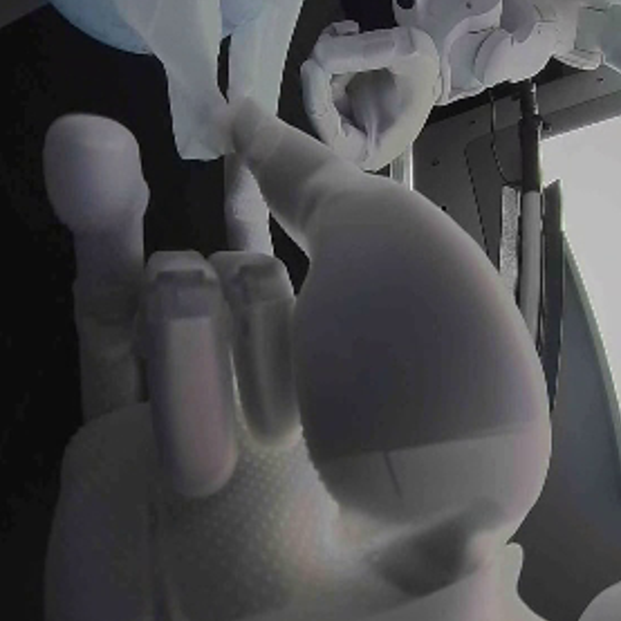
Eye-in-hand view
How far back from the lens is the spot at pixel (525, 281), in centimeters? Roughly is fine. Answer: Approximately 51 centimeters
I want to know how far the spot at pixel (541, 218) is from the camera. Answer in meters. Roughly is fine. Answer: Approximately 0.50 meters
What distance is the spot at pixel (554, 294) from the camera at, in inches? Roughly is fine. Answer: Approximately 18 inches
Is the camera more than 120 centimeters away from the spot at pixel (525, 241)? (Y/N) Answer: N
